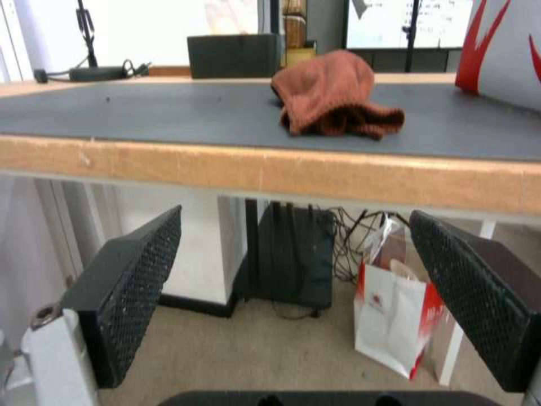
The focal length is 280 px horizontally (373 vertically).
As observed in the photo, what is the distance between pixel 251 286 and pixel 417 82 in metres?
0.886

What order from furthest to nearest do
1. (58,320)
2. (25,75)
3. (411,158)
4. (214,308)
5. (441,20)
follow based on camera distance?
(441,20) > (214,308) > (25,75) > (411,158) > (58,320)

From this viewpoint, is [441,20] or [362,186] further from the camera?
[441,20]

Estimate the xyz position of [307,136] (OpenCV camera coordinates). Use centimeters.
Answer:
(3.0, -4.4, 22.4)

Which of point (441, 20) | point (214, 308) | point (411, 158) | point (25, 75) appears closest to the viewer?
point (411, 158)

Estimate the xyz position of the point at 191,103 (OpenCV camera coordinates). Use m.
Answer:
(-0.113, -0.112, 0.392)

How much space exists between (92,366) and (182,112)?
0.294 metres

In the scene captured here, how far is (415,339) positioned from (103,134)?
3.249 feet

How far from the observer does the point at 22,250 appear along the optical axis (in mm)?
906

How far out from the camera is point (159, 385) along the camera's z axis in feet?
3.236

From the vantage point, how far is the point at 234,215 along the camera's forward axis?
1.175 meters

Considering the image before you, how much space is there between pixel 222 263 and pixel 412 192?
983mm

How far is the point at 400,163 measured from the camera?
18.1 centimetres

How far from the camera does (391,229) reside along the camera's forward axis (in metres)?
1.122

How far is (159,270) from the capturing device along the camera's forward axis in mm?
101

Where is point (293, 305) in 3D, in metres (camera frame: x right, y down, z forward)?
(0.103, 0.323, 1.218)

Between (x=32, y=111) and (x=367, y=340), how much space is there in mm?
1047

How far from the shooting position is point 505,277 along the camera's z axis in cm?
7.6

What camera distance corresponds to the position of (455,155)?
18.3 cm

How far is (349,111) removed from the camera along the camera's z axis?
223mm

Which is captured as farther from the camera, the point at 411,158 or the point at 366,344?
the point at 366,344

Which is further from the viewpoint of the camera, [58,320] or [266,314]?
[266,314]

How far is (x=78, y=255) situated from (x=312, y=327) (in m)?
0.974
